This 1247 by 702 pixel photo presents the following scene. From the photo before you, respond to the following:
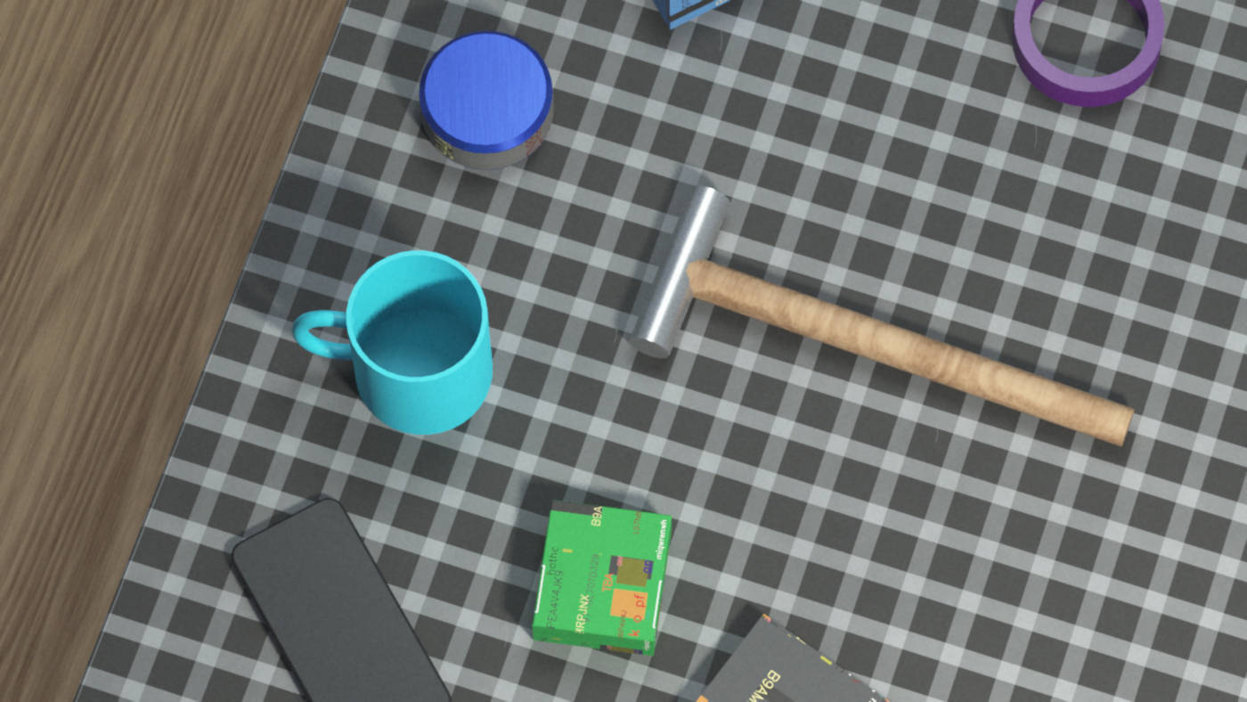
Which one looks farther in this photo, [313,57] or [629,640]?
[313,57]

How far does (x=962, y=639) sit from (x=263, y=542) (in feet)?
1.430

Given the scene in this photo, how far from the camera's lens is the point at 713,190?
3218 millimetres

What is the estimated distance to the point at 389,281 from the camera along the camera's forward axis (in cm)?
316.0

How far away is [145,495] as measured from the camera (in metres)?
3.988

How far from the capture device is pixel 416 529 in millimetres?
3167

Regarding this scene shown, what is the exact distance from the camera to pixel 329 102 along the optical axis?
3272 millimetres

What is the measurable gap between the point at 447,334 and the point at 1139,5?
495mm

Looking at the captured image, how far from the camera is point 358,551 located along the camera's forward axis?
124.16 inches

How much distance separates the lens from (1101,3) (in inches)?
129.57

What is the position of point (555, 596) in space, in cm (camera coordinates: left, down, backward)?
(4.2, 15.0, -311.8)

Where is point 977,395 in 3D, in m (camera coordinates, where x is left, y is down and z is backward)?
(-0.221, 0.028, -3.184)

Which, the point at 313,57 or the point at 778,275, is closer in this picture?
the point at 778,275

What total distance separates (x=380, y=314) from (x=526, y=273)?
100 mm

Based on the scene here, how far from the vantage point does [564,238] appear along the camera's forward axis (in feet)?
10.617

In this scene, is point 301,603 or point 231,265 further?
point 231,265

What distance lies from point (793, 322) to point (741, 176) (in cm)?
11.4
